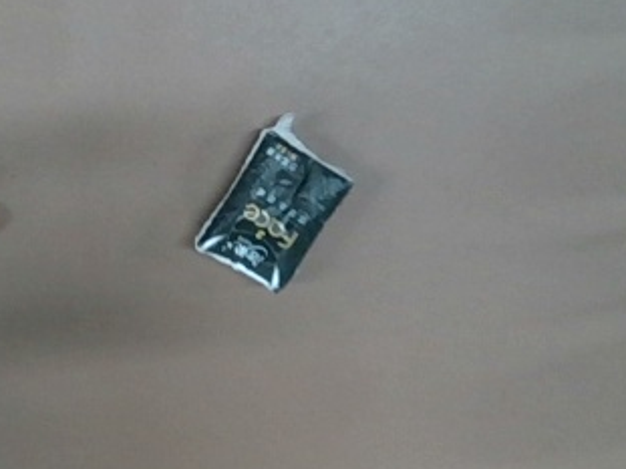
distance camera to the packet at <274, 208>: 40.9 cm
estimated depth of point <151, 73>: 40.9 cm
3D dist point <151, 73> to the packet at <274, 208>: 9.6 cm
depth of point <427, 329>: 46.2 cm
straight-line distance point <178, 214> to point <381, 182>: 11.3 cm
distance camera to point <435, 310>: 46.0 cm
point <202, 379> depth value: 45.6 cm
